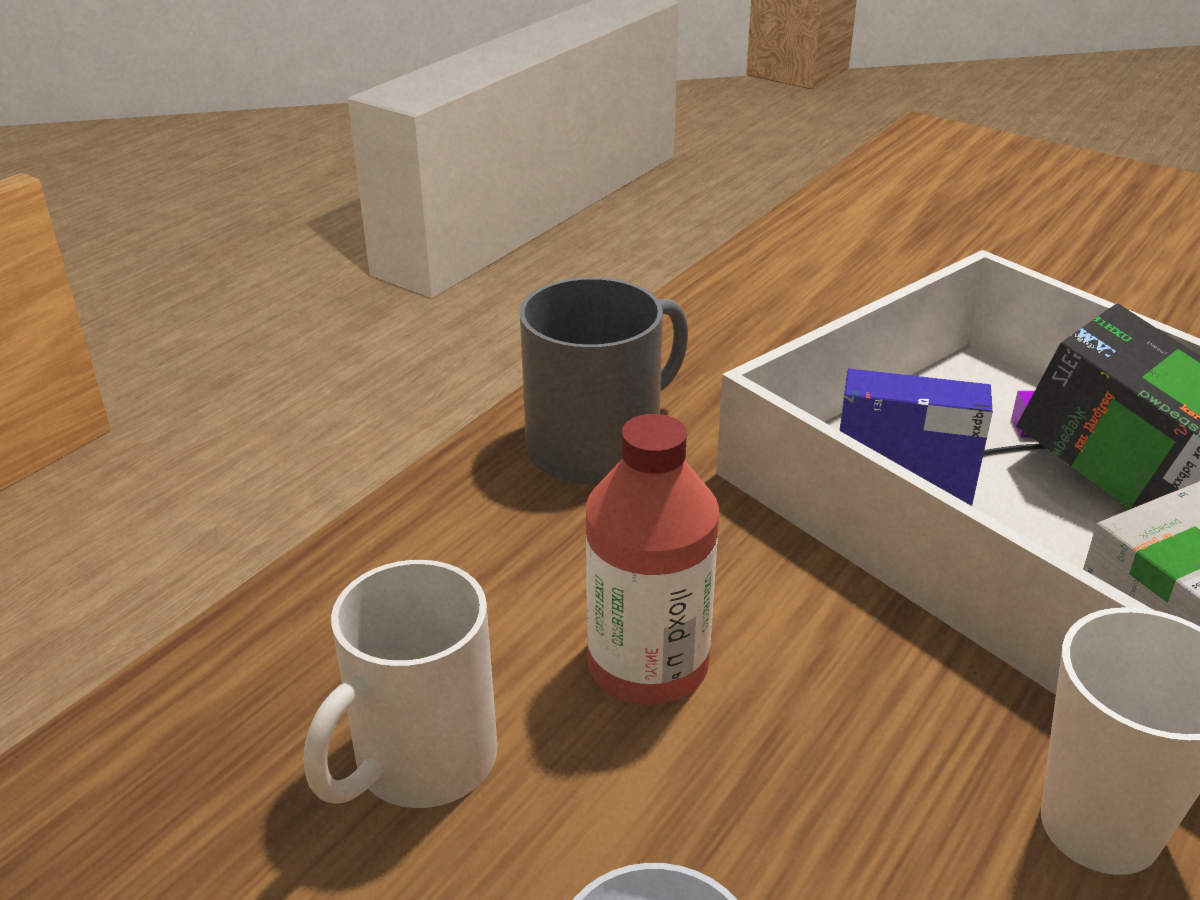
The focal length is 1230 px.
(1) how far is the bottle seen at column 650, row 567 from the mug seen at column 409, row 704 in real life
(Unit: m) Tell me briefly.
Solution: Somewhere around 0.13 m.
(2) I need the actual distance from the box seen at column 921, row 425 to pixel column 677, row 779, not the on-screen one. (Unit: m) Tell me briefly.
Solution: I get 0.26 m.
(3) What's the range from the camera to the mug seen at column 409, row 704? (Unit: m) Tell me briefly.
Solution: The depth is 0.53 m.
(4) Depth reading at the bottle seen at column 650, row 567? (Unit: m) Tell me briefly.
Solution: About 0.57 m.
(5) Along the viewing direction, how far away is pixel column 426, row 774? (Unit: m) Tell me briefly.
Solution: Around 0.56 m.
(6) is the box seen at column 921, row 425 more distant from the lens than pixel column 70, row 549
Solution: No.
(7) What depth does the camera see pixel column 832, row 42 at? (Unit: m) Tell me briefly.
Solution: 3.39 m, roughly.
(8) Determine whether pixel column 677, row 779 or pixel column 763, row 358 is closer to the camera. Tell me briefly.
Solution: That would be pixel column 677, row 779.
